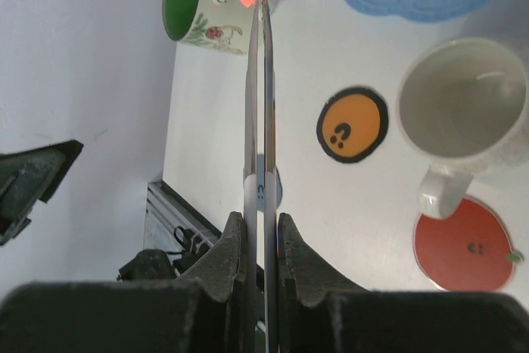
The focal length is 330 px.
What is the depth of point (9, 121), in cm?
57.9
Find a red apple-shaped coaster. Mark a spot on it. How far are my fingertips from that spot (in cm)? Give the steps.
Where the fingertips would meet: pixel (265, 219), depth ≈ 14.9 cm
Red apple-shaped coaster: pixel (468, 257), depth ≈ 27.8 cm
Ahead = object depth - fingertip depth = 27.8 - 14.9 = 12.9 cm
Right of the fingertips ≈ 17.3 cm
Down from the fingertips ≈ 4.8 cm
Total distance = √(ahead² + right² + down²) = √(12.9² + 17.3² + 4.8²) = 22.1 cm
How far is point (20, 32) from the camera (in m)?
0.54
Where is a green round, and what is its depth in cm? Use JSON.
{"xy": [173, 15], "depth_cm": 45.0}
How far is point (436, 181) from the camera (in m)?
0.22
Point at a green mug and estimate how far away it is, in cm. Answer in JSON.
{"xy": [205, 23], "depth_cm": 39.5}
